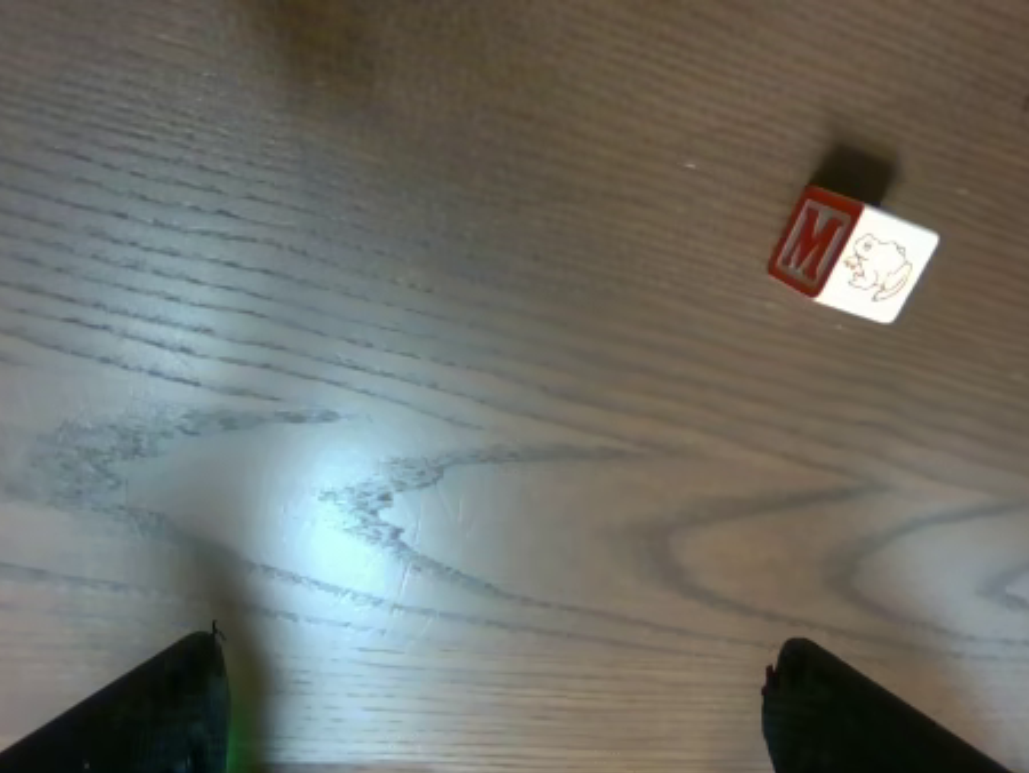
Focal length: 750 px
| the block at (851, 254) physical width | 3.0 cm |
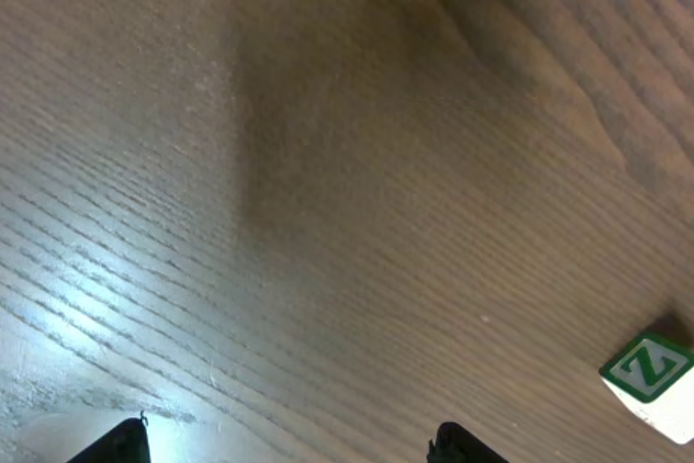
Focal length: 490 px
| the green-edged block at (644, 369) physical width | 2.9 cm |
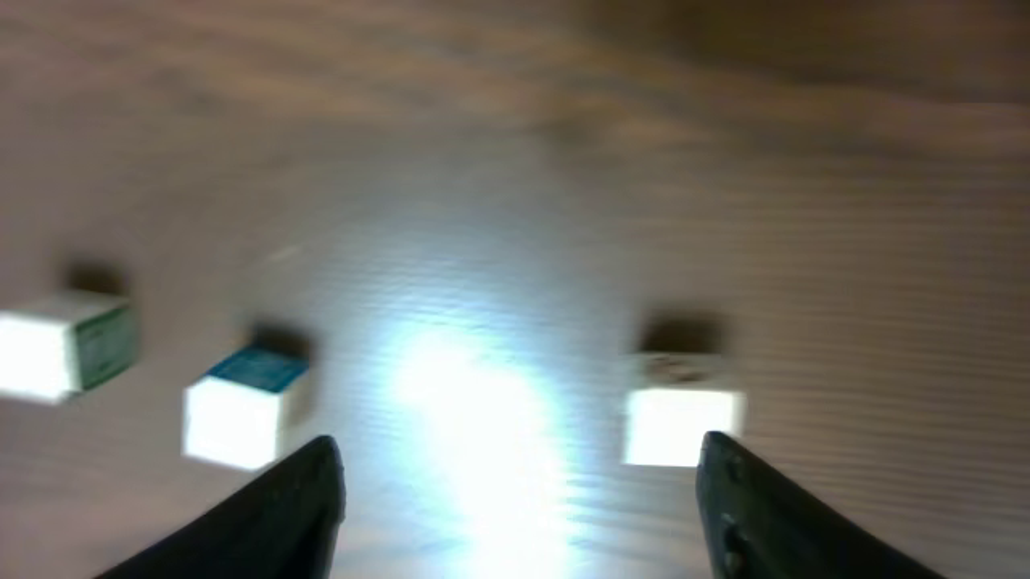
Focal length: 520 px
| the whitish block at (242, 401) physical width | 3.8 cm |
